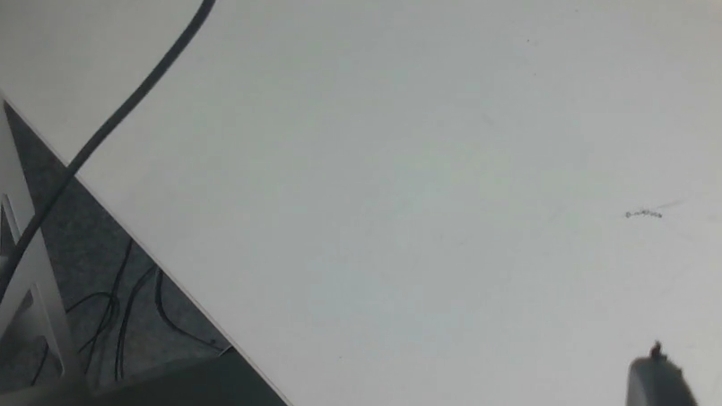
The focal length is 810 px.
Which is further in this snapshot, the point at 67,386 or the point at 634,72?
the point at 67,386

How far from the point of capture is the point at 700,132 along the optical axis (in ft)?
1.27

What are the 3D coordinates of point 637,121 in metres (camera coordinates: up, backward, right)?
(0.041, -0.398, 0.137)

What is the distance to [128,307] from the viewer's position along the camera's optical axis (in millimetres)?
1479

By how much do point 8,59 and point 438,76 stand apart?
0.27 meters

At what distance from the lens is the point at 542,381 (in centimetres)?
37.6

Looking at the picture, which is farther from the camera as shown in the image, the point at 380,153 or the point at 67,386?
the point at 67,386

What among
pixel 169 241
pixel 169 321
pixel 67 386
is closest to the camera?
pixel 169 241

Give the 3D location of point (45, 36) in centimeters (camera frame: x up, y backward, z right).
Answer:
(10.1, -50.8, -19.0)

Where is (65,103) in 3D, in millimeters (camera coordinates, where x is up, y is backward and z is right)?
(58, -491, -173)

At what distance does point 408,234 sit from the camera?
413 millimetres

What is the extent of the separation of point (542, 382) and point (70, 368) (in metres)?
0.44

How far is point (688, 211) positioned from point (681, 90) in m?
0.06

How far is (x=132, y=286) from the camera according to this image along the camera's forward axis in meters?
1.49

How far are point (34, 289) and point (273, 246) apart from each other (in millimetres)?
281

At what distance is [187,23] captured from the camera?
484mm

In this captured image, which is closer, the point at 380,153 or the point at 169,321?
the point at 380,153

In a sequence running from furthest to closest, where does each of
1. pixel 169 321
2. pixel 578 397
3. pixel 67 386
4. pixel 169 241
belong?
pixel 169 321
pixel 67 386
pixel 169 241
pixel 578 397

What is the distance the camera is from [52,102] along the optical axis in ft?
1.62

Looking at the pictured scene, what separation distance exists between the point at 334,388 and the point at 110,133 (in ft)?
0.65

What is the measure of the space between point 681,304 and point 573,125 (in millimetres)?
102

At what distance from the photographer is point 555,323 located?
38.2cm

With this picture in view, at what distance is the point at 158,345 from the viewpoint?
4.755 feet
